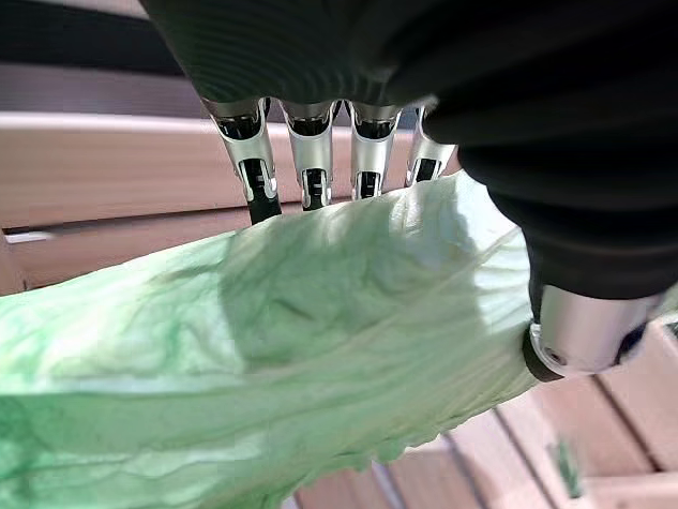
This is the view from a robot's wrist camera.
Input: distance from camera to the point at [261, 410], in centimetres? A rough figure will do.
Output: 9 centimetres
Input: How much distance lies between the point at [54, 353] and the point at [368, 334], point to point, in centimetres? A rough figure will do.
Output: 8 centimetres
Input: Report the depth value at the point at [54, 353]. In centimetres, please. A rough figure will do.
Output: 9 centimetres
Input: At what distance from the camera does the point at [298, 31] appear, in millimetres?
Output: 60 millimetres
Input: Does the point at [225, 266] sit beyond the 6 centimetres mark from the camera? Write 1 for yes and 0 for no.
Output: 1
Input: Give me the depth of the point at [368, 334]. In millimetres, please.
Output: 97 millimetres
